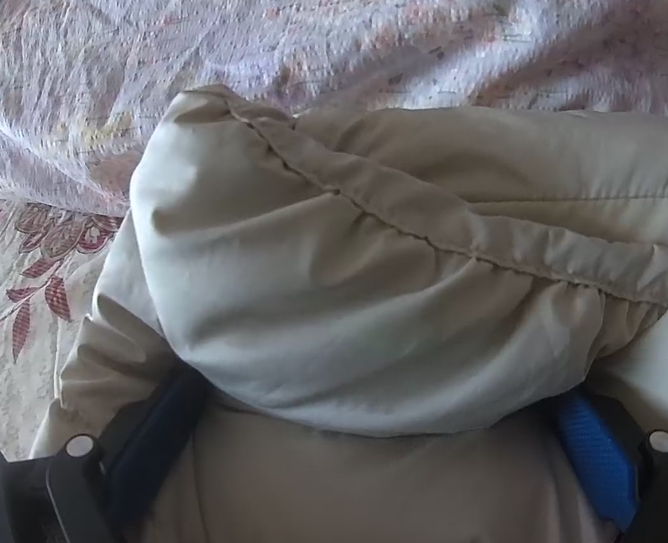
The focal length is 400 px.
Input: Estimate depth: the spot at (638, 76). Answer in a sentence.
Output: The camera is 0.098 metres from the spot at (638, 76).
Input: the spot at (399, 74) or the puffy beige padded garment near (375, 283) nearer to camera
Tell me briefly.
Output: Closer: the puffy beige padded garment near (375, 283)
Input: From where this photo was taken, how far away is the spot at (492, 319)? Answer in a sentence.
Output: It's 0.076 metres away.
